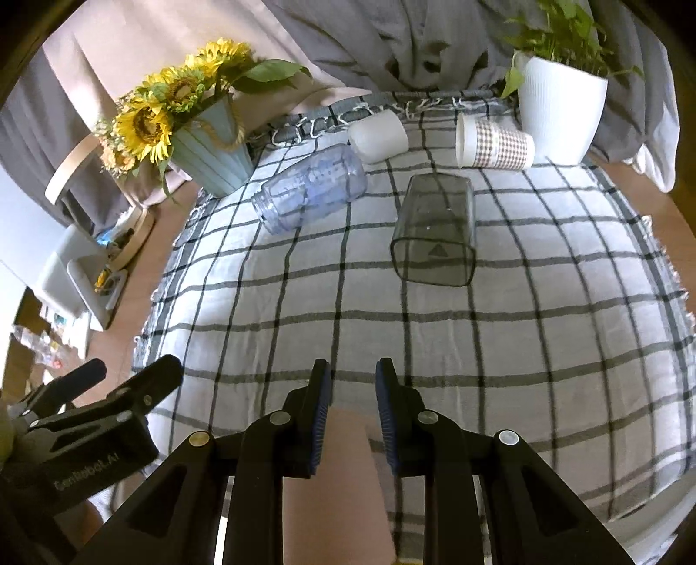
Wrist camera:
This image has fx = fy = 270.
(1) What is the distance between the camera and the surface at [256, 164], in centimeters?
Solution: About 44.4 cm from the camera.
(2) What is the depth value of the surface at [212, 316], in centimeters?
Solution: The surface at [212, 316] sits about 27.8 cm away.
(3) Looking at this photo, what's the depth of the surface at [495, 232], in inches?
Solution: 9.2 in.
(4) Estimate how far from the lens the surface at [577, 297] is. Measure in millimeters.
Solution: Its depth is about 177 mm.
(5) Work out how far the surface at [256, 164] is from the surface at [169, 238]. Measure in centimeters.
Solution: Roughly 22.2 cm.
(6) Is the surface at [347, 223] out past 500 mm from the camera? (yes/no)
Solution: No.
